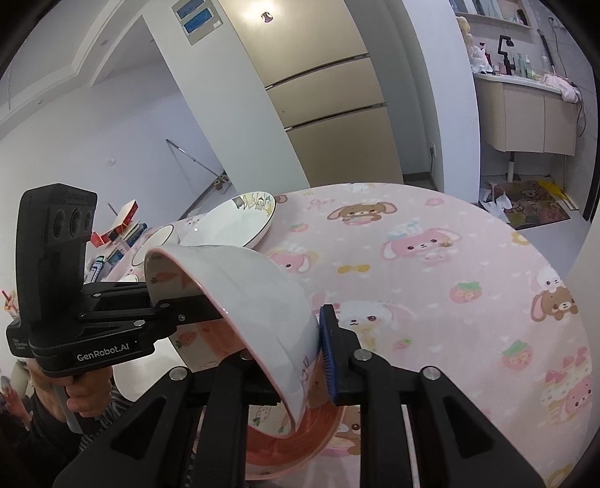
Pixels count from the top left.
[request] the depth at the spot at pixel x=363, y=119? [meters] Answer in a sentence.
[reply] Seen from the camera, the spot at pixel x=363, y=119 lies at a depth of 0.915 meters.
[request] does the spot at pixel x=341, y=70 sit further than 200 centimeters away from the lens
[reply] no
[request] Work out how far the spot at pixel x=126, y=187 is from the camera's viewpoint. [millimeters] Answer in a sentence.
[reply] Relative to the camera, the spot at pixel x=126, y=187 sits at a depth of 2086 millimeters.
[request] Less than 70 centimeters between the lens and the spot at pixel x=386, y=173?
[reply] no
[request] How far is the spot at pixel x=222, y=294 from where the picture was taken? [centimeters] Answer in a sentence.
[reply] The spot at pixel x=222, y=294 lies at roughly 7.2 centimeters from the camera.
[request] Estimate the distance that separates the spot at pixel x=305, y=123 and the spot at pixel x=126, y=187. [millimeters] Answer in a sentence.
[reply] The distance separating the spot at pixel x=305, y=123 and the spot at pixel x=126, y=187 is roughly 2324 millimeters.
